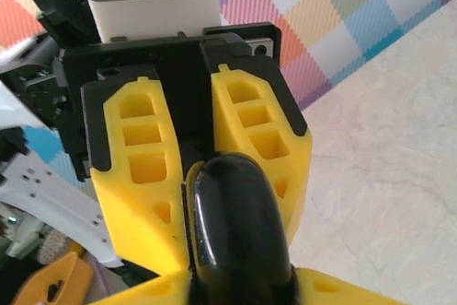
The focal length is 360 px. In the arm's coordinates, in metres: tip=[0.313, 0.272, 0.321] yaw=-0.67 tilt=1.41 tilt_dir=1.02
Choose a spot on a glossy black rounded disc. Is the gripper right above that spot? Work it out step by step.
Glossy black rounded disc: at (238, 244)
Where the gripper would land: (242, 288)
Offset right in the image ≈ 0.013 m
Offset up in the image ≈ -0.004 m
Image right, in the arm's axes = (cos(yaw), sin(yaw)) = (cos(-0.67), sin(-0.67)) = (0.784, -0.621)
Image up, in the arm's axes = (-sin(yaw), cos(yaw)) = (0.621, 0.784)
Move = offset right × image right + offset up × image up = 0.013 × (0.784, -0.621) + (-0.004) × (0.621, 0.784) = (0.008, -0.011) m
New position = tip + move = (0.313, 0.272) + (0.008, -0.011) = (0.321, 0.261) m
Length of the move = √(0.008² + (-0.011)²) = 0.014 m
Lined up (within 0.02 m)? 0.014 < 0.02, so yes
